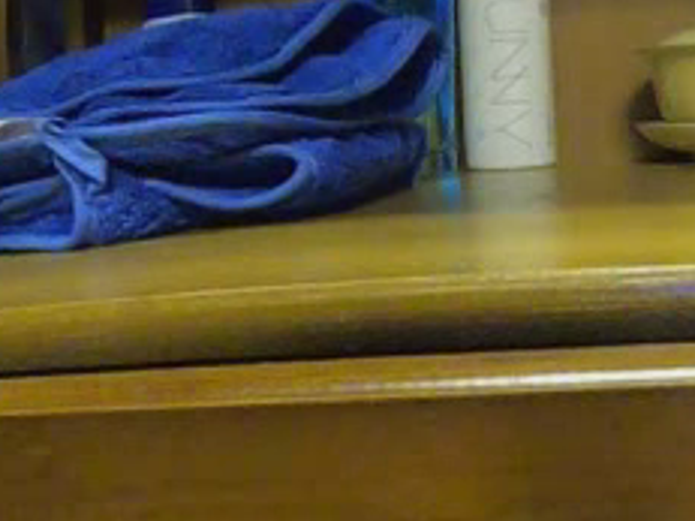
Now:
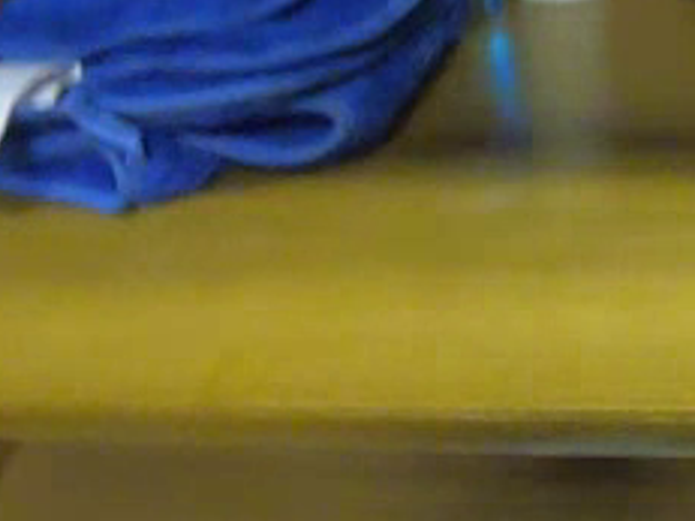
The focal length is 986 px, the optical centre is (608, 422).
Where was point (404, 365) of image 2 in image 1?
[355, 278]
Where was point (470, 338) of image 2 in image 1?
[428, 265]
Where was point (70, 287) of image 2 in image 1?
[12, 280]
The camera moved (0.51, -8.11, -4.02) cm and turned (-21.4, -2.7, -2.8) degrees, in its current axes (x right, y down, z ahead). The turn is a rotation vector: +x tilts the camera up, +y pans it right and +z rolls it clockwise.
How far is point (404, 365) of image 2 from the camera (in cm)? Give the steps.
In image 1: (355, 278)
Lens distortion: too large to triangulate
Depth ≈ 19.3 cm
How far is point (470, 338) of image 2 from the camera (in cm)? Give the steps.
In image 1: (428, 265)
Lens distortion: too large to triangulate
Depth ≈ 20.0 cm
